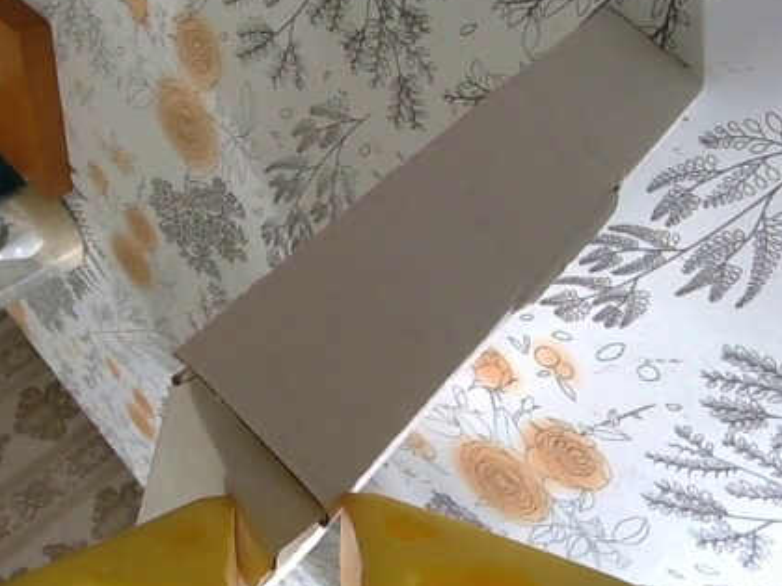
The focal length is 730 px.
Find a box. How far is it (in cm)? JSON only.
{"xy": [431, 274], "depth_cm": 11.2}
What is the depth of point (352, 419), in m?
0.097
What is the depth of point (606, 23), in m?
0.156
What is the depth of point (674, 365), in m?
0.196
